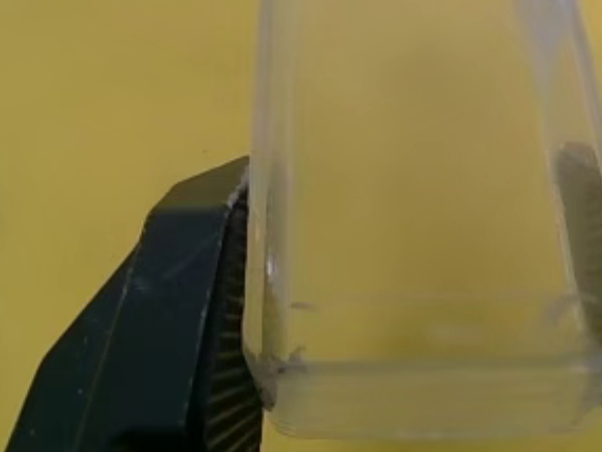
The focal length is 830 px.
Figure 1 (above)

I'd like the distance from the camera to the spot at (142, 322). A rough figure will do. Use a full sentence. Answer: The spot at (142, 322) lies at roughly 0.07 m from the camera.
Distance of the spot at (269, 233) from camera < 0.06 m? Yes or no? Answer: no
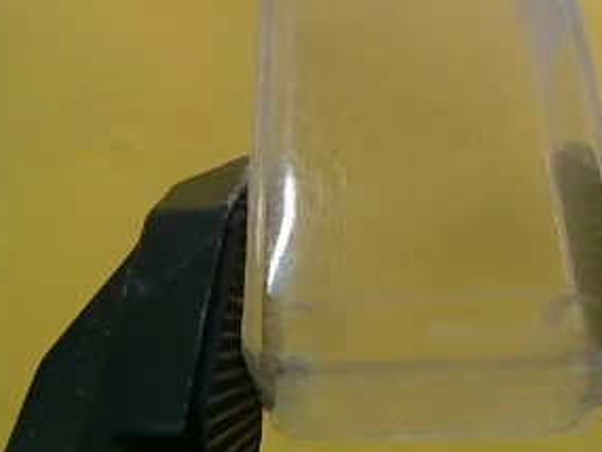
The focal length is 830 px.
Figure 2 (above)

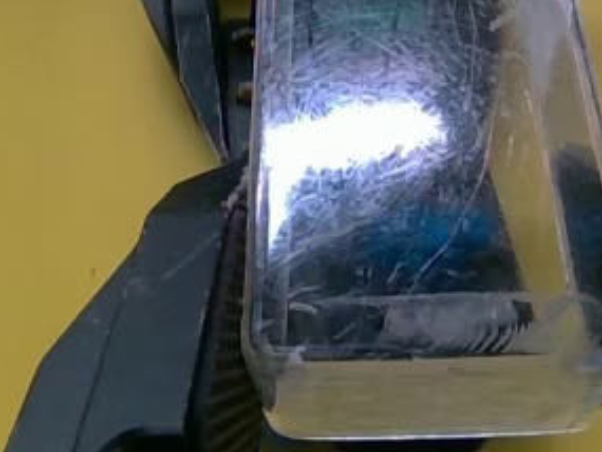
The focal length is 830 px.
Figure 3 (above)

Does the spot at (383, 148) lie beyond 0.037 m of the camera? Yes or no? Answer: yes
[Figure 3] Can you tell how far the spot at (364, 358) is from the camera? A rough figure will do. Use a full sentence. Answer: The z-distance from the camera to the spot at (364, 358) is 0.07 m.
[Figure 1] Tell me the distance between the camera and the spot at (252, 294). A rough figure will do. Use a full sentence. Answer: Along the camera's viewing axis, the spot at (252, 294) is 0.08 m out.
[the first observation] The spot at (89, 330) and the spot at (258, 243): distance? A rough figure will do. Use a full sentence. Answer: The segment joining the spot at (89, 330) and the spot at (258, 243) has a length of 0.02 m.
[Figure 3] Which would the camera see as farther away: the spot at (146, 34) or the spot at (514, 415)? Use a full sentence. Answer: Checking the spot at (146, 34) against the spot at (514, 415), the farther from the camera turns out to be the spot at (146, 34).
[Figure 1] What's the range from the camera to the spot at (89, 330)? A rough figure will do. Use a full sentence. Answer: The camera sees the spot at (89, 330) at a depth of 0.07 m.
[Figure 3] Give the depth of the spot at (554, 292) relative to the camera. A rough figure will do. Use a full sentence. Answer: From the lens, the spot at (554, 292) is about 0.08 m away.
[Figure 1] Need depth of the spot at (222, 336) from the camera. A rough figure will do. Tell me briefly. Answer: The spot at (222, 336) is at a depth of 0.07 m.
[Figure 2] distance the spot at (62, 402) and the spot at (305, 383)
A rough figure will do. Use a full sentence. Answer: The distance separating the spot at (62, 402) and the spot at (305, 383) is roughly 0.02 m.
